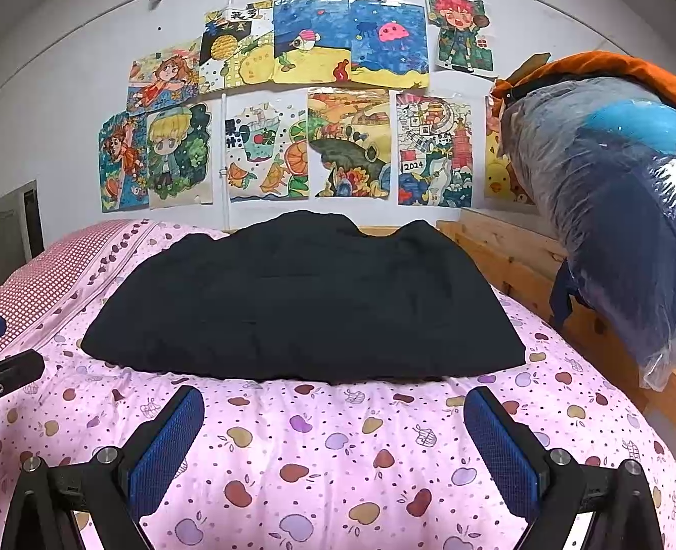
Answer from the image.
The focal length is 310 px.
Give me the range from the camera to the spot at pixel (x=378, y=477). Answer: 17.0 cm
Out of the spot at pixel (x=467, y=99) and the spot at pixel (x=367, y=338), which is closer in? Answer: The spot at pixel (x=367, y=338)
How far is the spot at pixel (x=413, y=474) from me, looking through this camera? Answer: 17.1 cm
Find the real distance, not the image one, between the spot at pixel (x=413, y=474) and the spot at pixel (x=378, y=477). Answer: 2.4 cm
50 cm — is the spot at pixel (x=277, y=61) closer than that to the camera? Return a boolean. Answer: False
